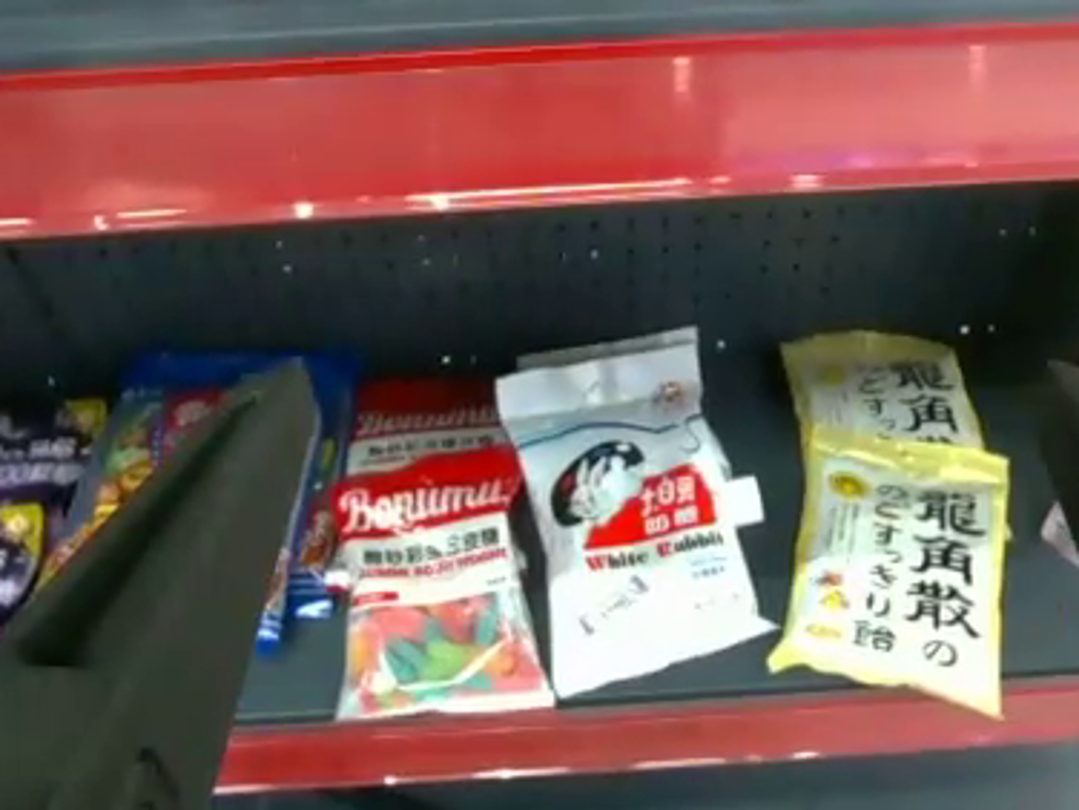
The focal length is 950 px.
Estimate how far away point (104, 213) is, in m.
0.244
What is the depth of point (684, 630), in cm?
57.3
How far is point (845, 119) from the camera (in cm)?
24.6
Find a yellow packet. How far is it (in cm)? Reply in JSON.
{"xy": [902, 529], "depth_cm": 60.9}
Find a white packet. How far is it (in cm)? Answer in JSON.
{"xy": [652, 601], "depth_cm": 57.7}
